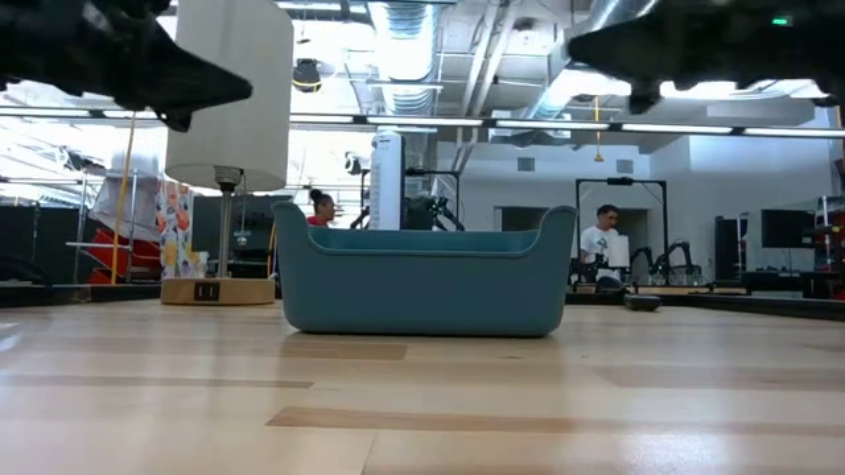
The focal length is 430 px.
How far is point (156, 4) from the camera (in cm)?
36.7
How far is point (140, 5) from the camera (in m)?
0.351
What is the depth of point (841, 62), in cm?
30.8
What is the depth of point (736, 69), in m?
0.317
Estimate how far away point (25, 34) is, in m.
0.310
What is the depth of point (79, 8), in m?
0.257
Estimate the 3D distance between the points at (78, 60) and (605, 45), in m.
0.357
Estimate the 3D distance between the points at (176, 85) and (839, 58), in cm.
48.7
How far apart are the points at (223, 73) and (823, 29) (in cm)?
44.0
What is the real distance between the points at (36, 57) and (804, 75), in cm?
57.0
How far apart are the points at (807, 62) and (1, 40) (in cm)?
57.9
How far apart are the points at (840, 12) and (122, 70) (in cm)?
51.5
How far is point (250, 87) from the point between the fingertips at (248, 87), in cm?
0.3
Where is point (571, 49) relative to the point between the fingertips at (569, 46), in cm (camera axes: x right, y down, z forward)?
-0.1, 0.4, -0.5
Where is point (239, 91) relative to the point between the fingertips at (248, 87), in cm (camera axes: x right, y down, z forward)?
-0.4, 0.6, -0.8
